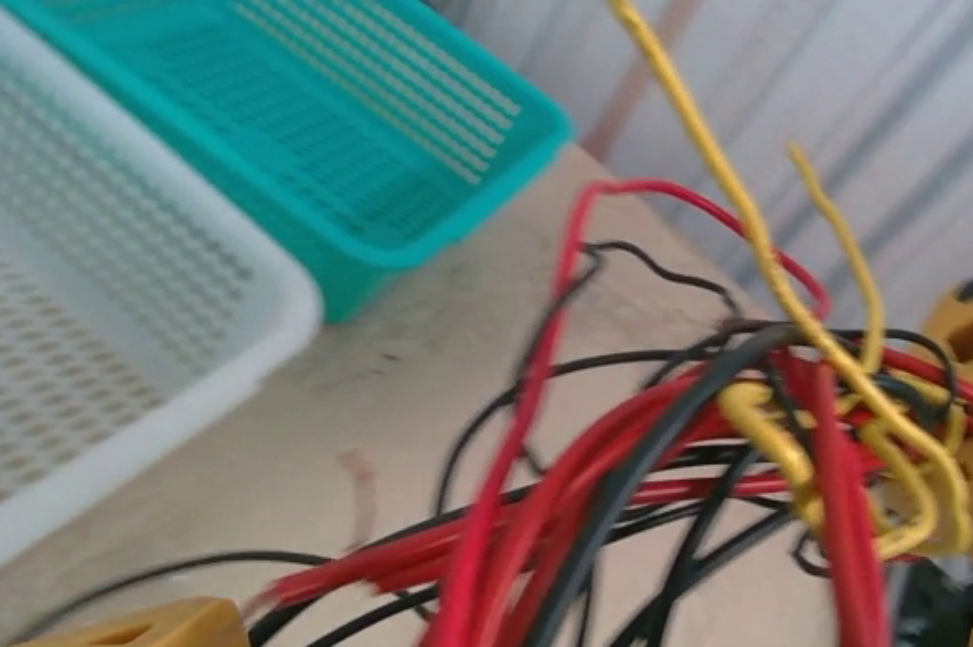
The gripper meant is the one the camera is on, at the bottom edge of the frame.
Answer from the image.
<question>i need the depth for the white basket near (147, 305)
a) 23.6 centimetres
b) 38.5 centimetres</question>
<answer>b) 38.5 centimetres</answer>
<question>Where does the white basket near (147, 305) sit laterally compared with the fingertips?
a) right: 24.0 centimetres
b) left: 24.0 centimetres</question>
<answer>b) left: 24.0 centimetres</answer>
